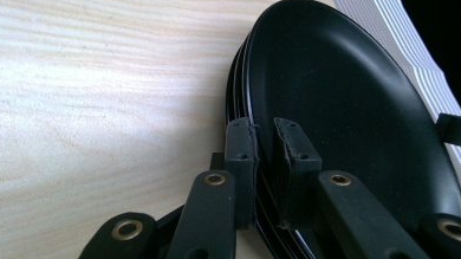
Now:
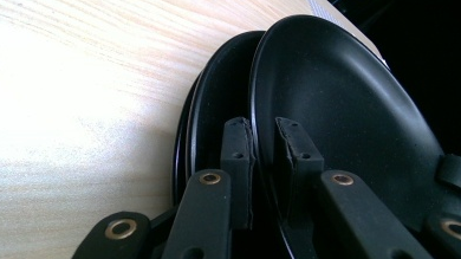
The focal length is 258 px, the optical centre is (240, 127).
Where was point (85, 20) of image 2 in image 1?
[129, 43]
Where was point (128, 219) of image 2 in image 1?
on the gripper
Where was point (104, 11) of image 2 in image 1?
[138, 28]
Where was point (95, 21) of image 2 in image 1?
[135, 41]
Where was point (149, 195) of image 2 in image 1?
hidden
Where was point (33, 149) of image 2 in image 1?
[134, 158]
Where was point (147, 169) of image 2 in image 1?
[207, 154]
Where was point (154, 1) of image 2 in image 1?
[171, 3]
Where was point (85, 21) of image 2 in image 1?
[129, 44]
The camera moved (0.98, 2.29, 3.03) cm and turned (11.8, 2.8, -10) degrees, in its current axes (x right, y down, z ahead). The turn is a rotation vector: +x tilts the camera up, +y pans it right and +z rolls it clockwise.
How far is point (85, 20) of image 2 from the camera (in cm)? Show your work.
Match in image 1: (129, 43)
Lens distortion: small
With the camera's turn undone = (129, 43) rotated by (-11.8, -2.8, 10) degrees = (131, 79)
Parallax in y = 79 - 20 = 59 px
Pixels from centre = 79 - 127 = -48 px
Depth = (focal length * move down - pixels from centre * move ahead) / parallax = (258 * 2.29 - (-48) * 3.03) / 59 = (590.82 - (-145.44)) / 59 = 736.26 / 59 = 12.5 cm
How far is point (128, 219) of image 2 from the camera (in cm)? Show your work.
Match in image 1: it moves with the camera, so can't triangulate
Depth by eye ~ 6.0 cm
